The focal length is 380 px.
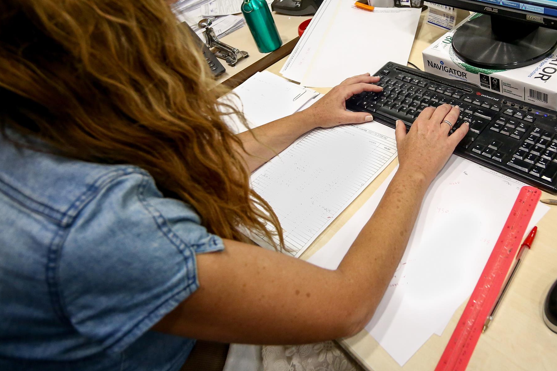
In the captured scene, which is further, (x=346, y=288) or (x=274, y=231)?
(x=274, y=231)

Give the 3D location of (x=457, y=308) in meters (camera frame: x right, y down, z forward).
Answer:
(0.24, 0.16, 0.50)

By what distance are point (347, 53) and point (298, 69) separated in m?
0.14

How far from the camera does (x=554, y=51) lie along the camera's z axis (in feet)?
2.39

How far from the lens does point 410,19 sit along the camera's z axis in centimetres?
103

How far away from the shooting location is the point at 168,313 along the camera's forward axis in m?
0.41

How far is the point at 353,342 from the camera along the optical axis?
515mm

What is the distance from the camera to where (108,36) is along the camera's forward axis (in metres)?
0.43

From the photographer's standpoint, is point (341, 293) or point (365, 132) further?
point (365, 132)

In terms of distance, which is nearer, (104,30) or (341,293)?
(104,30)

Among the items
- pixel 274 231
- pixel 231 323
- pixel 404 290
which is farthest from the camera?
pixel 274 231

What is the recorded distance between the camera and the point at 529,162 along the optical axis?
1.98ft

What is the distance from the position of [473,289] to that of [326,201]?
0.27m

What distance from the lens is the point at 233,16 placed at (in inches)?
55.9

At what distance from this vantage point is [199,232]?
437 millimetres

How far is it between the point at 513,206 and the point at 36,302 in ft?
2.11

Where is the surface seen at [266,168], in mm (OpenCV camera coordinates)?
(-26, -36, 805)

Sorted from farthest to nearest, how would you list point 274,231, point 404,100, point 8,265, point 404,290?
point 404,100
point 274,231
point 404,290
point 8,265

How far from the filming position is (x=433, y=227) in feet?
1.95

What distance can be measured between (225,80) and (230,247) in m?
0.79

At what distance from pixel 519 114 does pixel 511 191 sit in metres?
0.16

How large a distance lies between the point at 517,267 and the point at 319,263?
0.28 meters

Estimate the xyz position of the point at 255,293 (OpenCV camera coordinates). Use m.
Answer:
(-0.03, 0.13, 0.45)
